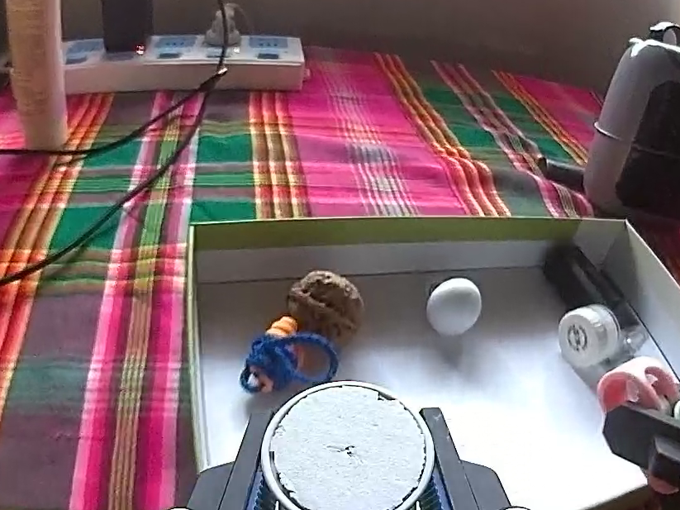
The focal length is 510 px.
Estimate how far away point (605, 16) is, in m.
0.551
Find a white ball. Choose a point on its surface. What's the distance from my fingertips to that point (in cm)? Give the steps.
Where the fingertips would meet: pixel (343, 425), depth: about 13.1 cm
White ball: pixel (458, 301), depth: about 21.6 cm
Ahead = object depth - fingertip depth = 21.6 - 13.1 = 8.5 cm
Right of the fingertips: about 4.9 cm
Down from the fingertips: about -3.1 cm
Distance = sqrt(ahead^2 + right^2 + down^2) = sqrt(8.5^2 + 4.9^2 + (-3.1)^2) = 10.3 cm
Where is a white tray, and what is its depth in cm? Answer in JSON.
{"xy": [517, 409], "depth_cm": 20.6}
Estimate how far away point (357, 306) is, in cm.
20.3
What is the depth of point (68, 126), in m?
0.322
